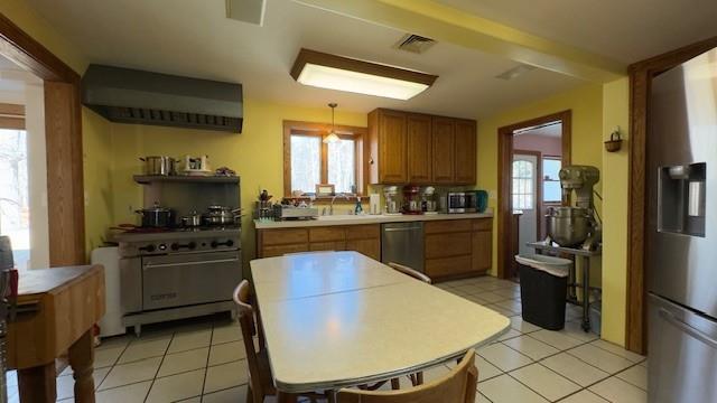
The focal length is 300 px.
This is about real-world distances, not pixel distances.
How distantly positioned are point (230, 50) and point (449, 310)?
7.76ft

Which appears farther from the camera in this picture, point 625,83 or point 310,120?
point 310,120

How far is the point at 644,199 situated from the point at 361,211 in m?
2.73

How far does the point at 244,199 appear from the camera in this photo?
3498mm

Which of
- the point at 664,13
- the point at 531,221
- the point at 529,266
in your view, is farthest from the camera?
the point at 531,221

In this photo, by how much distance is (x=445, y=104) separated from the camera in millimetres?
3734

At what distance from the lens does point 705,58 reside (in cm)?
125

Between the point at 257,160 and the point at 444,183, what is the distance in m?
2.51

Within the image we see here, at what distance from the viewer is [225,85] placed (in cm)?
289

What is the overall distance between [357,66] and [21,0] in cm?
202

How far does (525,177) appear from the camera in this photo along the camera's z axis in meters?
5.27

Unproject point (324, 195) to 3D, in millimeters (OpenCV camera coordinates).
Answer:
(-433, -78, 3838)

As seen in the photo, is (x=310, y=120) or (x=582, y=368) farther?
(x=310, y=120)

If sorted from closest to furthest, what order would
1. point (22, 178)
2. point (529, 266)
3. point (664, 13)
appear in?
point (664, 13)
point (529, 266)
point (22, 178)

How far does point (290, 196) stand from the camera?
367 cm

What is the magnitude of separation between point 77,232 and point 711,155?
12.0 ft

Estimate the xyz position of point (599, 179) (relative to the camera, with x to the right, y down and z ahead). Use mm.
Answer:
(2388, -216, 2994)

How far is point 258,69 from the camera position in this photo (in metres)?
2.66

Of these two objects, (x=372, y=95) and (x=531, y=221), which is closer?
(x=372, y=95)

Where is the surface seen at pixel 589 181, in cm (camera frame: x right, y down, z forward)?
(218, -18, 286)

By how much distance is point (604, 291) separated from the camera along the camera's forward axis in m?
2.44

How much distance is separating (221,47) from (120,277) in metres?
2.00

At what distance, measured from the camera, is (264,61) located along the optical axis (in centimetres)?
248
